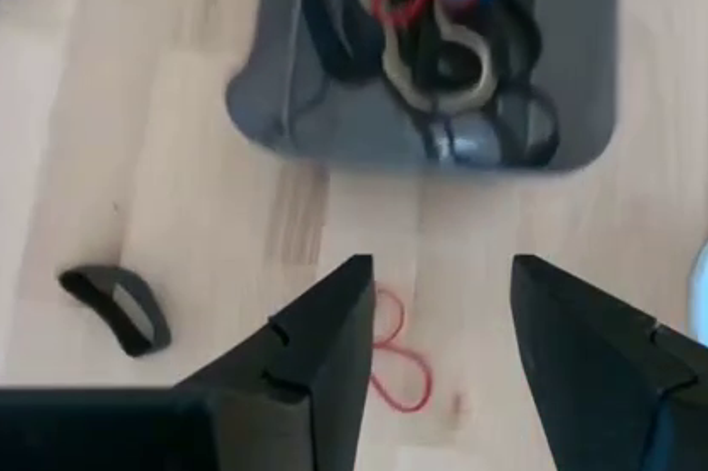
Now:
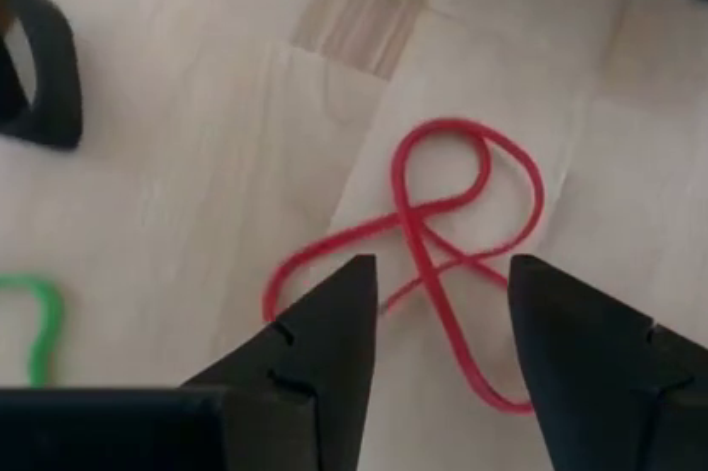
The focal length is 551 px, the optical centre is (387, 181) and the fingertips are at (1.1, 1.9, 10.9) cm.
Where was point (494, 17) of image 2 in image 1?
[359, 219]
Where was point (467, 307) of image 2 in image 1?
[380, 366]
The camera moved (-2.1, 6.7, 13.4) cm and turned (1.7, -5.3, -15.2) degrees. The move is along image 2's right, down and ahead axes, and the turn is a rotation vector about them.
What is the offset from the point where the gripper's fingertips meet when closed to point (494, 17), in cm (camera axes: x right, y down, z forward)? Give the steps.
In image 1: (359, 219)
Lens distortion: small
With the camera's turn undone = (359, 219) rotated by (-1.7, 5.3, 15.2) degrees = (398, 233)
Shift in y = 233 − 17 = 216 px
Pixels from centre = 233 − 181 = 52 px
Depth = (focal length × move down − pixels from centre × move ahead) / shift = (551 × 6.7 − 52 × 13.4) / 216 = (3691.7 − 696.8) / 216 = 2994.9 / 216 = 13.9 cm
Right of the camera = (x − centre x) × depth / focal length = (494 − 387) × 13.9 / 551 = 2.7 cm
Down from the camera = (y − centre y) × depth / focal length = (17 − 181) × 13.9 / 551 = -4.1 cm
Offset = (right, down, depth) − fingertips = (2.7, -4.1, 13.9) − (1.1, 1.9, 10.9) = (1.6, -6.0, 3.0) cm
Would the fingertips close on that exact spot? no
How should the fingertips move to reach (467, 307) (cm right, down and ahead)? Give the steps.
In image 1: (380, 366)
Lens distortion: small
With the camera's turn undone = (380, 366) rotated by (-1.7, 5.3, 15.2) degrees = (380, 382)
Shift in x = 380 − 467 = -87 px
Pixels from centre = 380 − 387 = -7 px
Depth = (focal length × move right − pixels from centre × move ahead) / shift = (551 × (-2.1) − (-7) × 13.4) / (-87) = (-1157.1 − (-93.8)) / (-87) = -1063.3 / (-87) = 12.2 cm
Right of the camera = (x − centre x) × depth / focal length = (467 − 387) × 12.2 / 551 = 1.8 cm
Down from the camera = (y − centre y) × depth / focal length = (307 − 181) × 12.2 / 551 = 2.8 cm
Offset = (right, down, depth) − fingertips = (1.8, 2.8, 12.2) − (1.1, 1.9, 10.9) = (0.7, 0.9, 1.3) cm
Would the fingertips close on that exact spot? maybe
